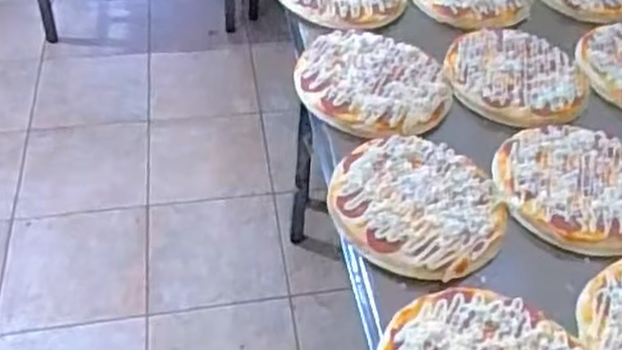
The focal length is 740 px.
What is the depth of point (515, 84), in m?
1.034
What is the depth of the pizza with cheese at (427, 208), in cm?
81.8
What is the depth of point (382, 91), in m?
0.967
